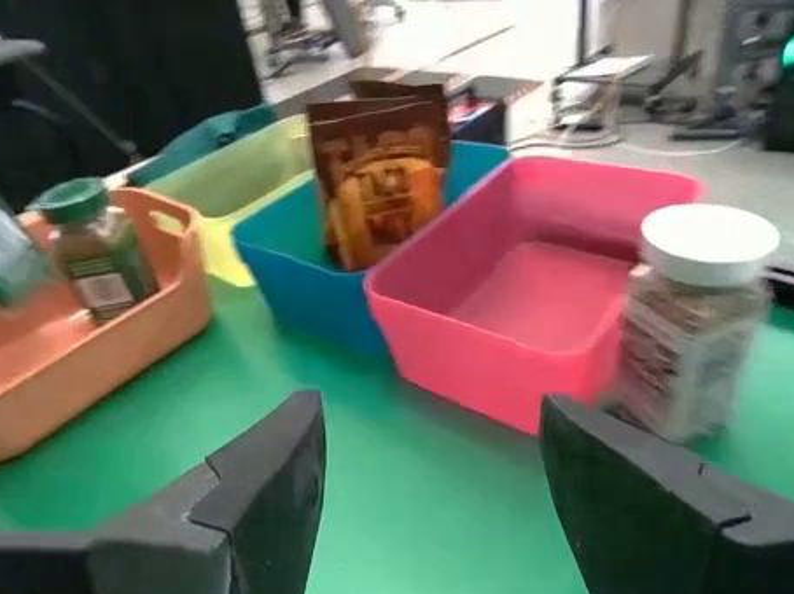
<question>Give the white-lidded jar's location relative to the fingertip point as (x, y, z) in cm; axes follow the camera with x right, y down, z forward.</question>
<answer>(11.3, -2.6, 11.4)</answer>
